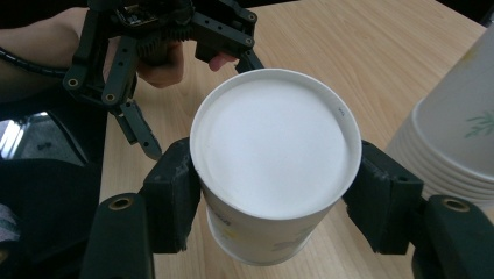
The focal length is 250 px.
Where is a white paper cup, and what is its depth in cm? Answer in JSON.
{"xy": [276, 142], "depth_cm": 7.8}
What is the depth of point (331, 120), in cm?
8.2
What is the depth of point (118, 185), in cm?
25.2
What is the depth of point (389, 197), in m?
0.070
